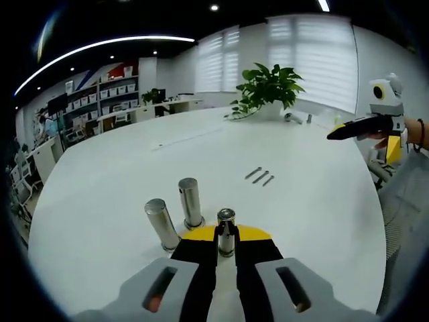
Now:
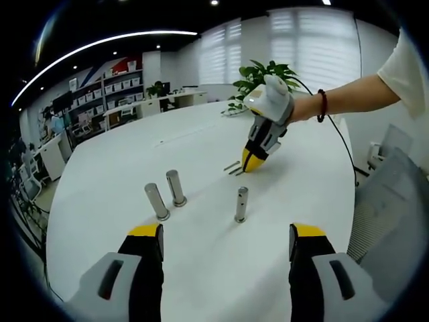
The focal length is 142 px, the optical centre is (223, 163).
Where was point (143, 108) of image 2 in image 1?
[138, 114]
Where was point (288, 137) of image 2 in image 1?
[301, 141]
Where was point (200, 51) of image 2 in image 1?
[197, 58]
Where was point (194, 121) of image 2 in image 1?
[195, 124]
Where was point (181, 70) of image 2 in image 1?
[177, 77]
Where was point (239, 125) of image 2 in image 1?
[247, 130]
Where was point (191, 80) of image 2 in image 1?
[186, 88]
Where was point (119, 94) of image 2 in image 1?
[114, 100]
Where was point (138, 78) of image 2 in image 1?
[134, 84]
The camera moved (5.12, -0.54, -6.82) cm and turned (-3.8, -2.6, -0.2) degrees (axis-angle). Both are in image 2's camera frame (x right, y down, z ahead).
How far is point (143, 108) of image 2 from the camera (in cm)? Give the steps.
Same point in image 1: (138, 114)
Lens distortion: too large to triangulate
Estimated depth ≈ 242.6 cm
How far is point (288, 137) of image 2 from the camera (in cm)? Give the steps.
Same point in image 1: (301, 141)
Lens distortion: too large to triangulate
Estimated depth ≈ 51.6 cm
